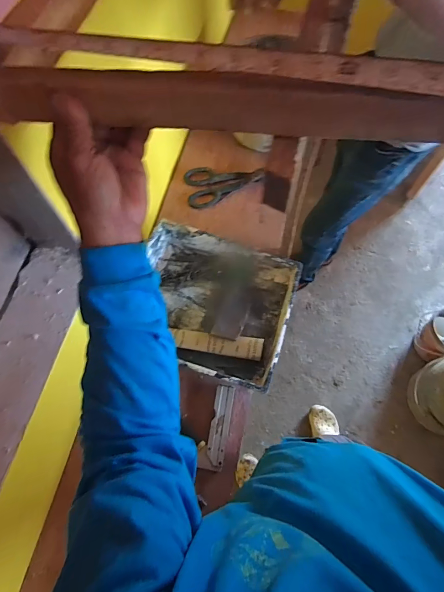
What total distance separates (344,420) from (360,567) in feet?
3.93

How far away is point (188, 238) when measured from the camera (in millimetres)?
769

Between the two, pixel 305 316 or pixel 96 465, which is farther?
pixel 305 316

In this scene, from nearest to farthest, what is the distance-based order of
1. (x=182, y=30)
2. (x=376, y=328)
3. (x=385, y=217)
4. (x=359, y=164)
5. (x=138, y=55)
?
(x=138, y=55), (x=182, y=30), (x=359, y=164), (x=376, y=328), (x=385, y=217)

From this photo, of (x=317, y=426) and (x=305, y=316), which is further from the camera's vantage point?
(x=305, y=316)

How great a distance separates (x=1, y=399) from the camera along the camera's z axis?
494mm

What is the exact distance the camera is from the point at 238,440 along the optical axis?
65.4 cm

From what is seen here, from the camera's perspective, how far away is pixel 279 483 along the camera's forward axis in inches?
14.98

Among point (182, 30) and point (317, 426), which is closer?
point (182, 30)

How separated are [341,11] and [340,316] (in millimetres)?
1346

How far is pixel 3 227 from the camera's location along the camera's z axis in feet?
1.74

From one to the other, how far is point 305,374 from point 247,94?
1285 mm

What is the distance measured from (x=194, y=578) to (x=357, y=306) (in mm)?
1458

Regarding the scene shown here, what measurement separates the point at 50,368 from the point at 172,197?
0.52 meters

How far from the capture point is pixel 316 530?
284 millimetres

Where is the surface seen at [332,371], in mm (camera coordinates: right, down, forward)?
(456, 311, 1400)

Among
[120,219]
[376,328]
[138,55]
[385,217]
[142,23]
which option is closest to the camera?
[138,55]

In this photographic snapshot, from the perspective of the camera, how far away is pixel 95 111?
0.918 feet

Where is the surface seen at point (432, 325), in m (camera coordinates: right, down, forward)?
(0.802, 0.110, 1.288)

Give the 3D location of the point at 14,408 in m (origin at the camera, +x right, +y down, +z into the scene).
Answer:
(-0.295, 0.160, 0.491)

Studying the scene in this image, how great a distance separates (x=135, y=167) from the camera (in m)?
0.31

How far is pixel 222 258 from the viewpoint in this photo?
768mm

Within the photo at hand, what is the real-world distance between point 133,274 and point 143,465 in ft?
0.55
